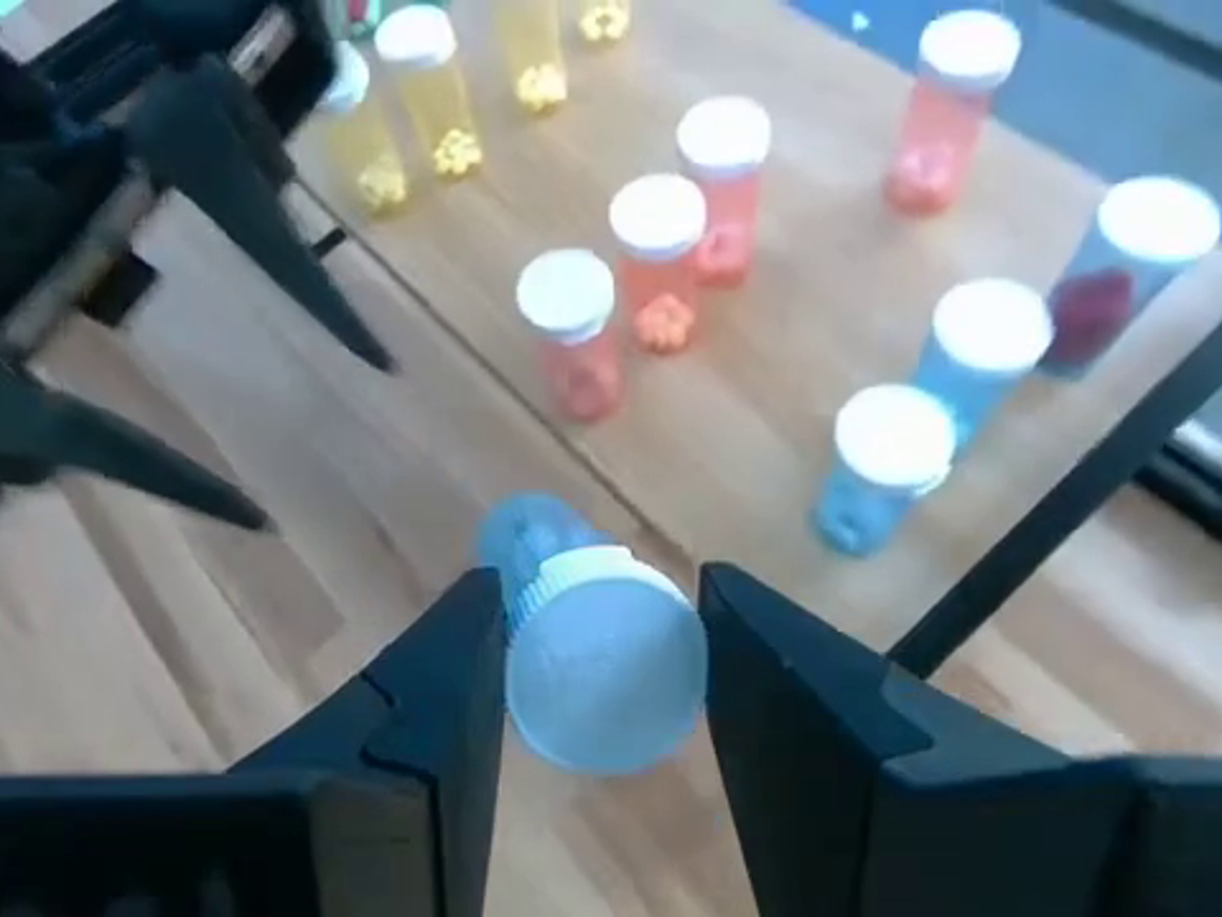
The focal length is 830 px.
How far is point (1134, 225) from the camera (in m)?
0.204
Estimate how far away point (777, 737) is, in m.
0.076
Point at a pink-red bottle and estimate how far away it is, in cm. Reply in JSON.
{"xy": [566, 281], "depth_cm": 22.5}
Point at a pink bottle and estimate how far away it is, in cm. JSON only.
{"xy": [724, 131], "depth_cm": 24.0}
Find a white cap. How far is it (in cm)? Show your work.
Location: (655, 212)
Endpoints: (611, 227), (703, 208)
Size in the image = √((703 - 611)² + (227 - 208)²) = 94 px
Physical size ≈ 2.6 cm
Distance from the camera = focal length × physical size / size in the image = 830 × 2.6 / 94 = 23.0 cm
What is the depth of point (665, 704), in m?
0.098
